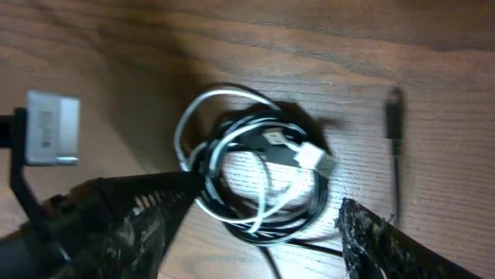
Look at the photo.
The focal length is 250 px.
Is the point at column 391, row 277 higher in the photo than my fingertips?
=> No.
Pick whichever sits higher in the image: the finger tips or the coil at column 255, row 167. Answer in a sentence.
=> In the image, the coil at column 255, row 167 appears higher than the finger tips.
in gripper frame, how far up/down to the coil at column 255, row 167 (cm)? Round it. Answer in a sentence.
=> The up/down offset of the coil at column 255, row 167 from the tool axis, in the gripper's frame, is 4 cm down.
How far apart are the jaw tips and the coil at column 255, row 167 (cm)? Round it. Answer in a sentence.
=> Measured at the fingertips, my distance to the coil at column 255, row 167 is 11 cm.
